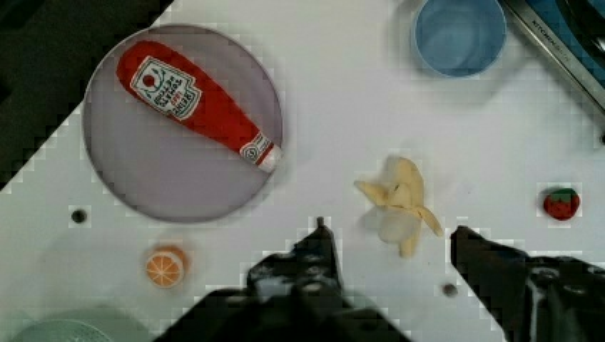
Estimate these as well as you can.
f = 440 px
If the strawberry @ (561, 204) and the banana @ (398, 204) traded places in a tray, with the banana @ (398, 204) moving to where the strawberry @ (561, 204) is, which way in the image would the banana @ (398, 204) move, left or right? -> right
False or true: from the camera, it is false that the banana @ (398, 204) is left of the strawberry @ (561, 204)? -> false
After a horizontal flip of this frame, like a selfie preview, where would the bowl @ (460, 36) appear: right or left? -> left
